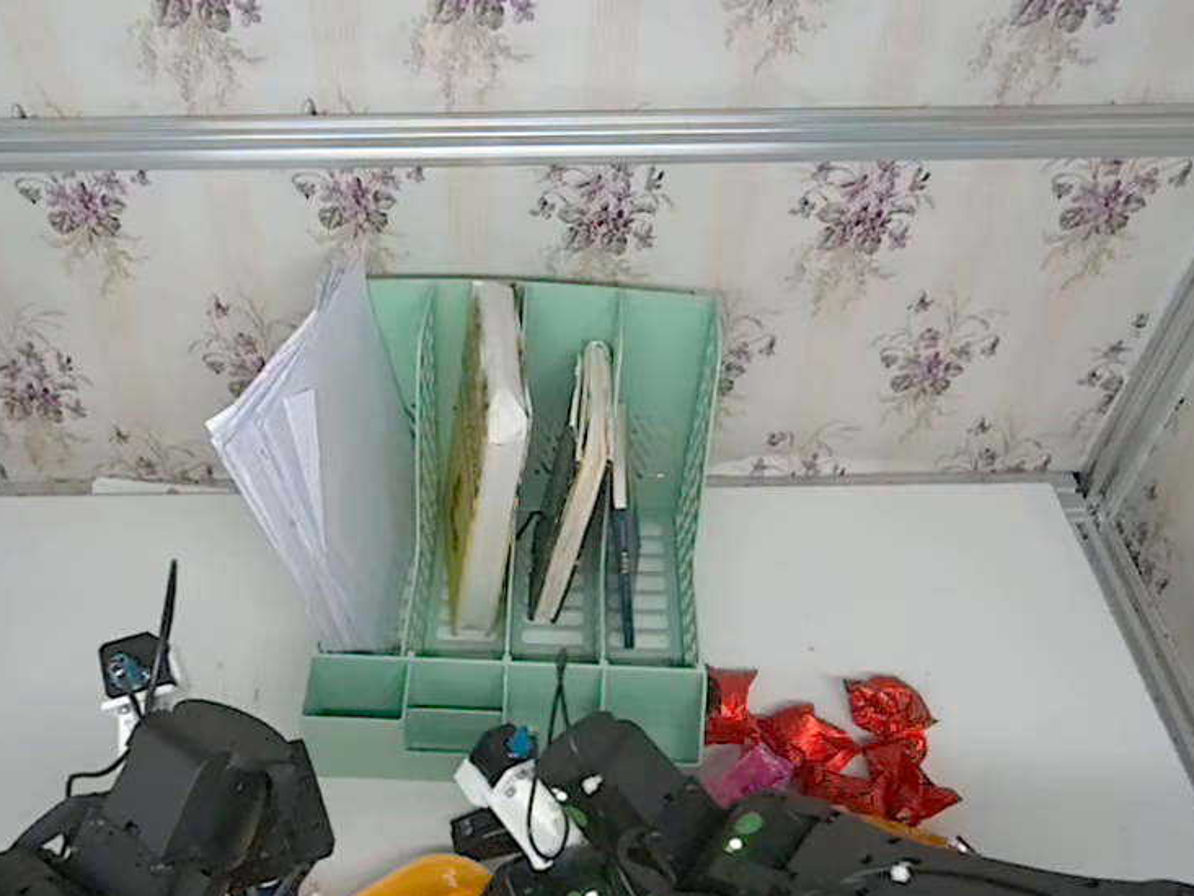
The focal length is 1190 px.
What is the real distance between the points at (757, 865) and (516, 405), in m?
0.431
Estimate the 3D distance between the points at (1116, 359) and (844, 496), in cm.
28.9
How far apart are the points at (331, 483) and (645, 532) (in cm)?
36.9
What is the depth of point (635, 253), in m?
1.097
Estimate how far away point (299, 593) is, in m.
0.959
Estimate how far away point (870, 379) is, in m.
1.199
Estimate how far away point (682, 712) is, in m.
1.005
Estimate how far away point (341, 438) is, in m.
0.946
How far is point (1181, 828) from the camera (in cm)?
100.3
